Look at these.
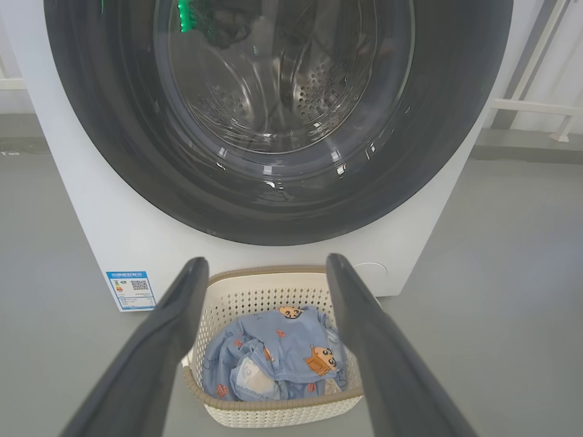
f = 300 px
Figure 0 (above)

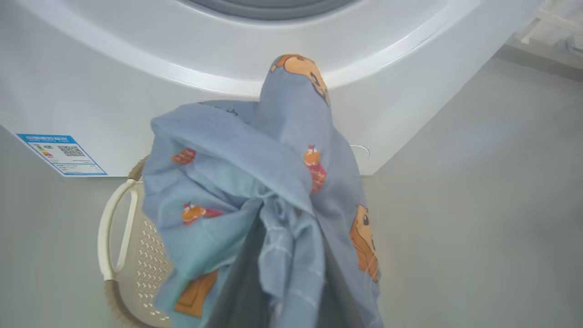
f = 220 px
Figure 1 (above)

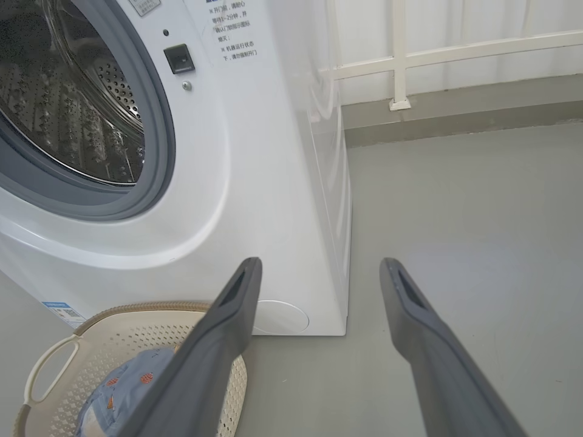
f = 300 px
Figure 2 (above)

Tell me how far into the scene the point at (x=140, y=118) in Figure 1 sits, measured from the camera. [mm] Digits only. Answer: 271
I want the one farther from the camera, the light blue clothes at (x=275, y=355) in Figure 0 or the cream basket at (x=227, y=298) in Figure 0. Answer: cream basket
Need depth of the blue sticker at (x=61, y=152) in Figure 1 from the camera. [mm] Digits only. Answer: 305
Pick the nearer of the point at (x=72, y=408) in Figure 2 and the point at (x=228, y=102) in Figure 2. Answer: point at (x=228, y=102) in Figure 2
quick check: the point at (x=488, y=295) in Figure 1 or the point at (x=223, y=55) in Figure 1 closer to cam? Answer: point at (x=223, y=55) in Figure 1
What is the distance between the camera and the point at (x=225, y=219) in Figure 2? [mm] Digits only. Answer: 358
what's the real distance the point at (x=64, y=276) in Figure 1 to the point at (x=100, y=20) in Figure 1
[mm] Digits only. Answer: 348
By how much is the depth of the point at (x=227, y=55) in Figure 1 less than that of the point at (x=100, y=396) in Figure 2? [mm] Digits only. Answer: 186
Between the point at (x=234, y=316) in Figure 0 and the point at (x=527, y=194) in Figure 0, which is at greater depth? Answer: point at (x=527, y=194) in Figure 0
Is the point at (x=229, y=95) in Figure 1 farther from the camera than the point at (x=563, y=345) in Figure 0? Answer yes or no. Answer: no
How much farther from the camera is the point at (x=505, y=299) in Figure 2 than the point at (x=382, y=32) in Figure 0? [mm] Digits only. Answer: 125
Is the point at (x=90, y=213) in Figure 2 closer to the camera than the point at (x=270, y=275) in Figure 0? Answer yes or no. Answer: yes
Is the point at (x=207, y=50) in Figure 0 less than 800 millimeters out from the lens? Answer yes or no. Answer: yes
